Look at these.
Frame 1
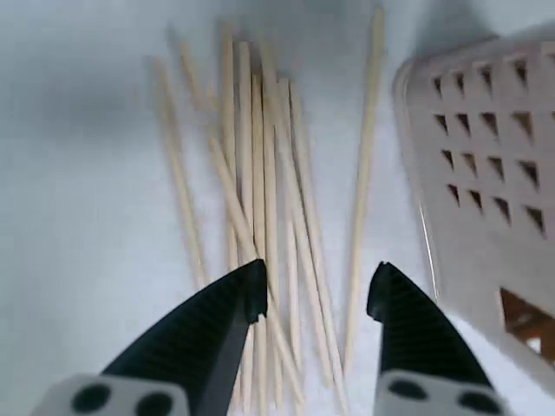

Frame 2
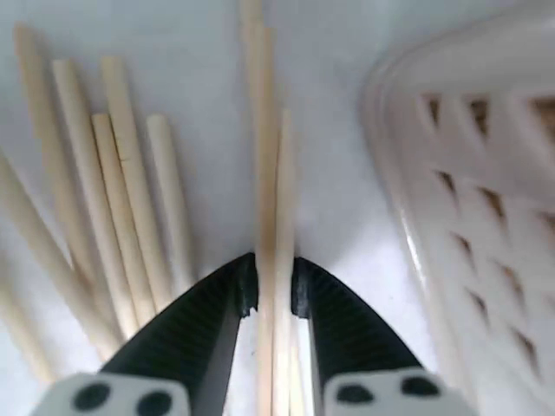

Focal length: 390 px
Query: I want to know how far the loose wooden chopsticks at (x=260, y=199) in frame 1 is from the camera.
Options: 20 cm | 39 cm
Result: 20 cm
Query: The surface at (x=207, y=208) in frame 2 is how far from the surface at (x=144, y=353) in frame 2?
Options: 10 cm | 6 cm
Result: 6 cm
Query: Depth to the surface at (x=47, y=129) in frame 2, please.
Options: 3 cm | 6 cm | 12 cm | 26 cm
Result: 12 cm
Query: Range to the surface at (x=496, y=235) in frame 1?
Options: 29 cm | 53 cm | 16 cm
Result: 16 cm
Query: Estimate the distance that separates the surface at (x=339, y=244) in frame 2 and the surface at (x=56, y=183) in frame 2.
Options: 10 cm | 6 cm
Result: 10 cm
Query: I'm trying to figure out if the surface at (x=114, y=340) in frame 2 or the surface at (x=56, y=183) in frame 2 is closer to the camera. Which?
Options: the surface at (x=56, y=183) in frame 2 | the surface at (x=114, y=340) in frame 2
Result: the surface at (x=56, y=183) in frame 2
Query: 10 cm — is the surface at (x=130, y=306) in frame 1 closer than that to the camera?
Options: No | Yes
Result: No
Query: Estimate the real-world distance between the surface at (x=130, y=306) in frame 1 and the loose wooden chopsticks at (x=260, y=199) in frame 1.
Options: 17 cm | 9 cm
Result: 9 cm
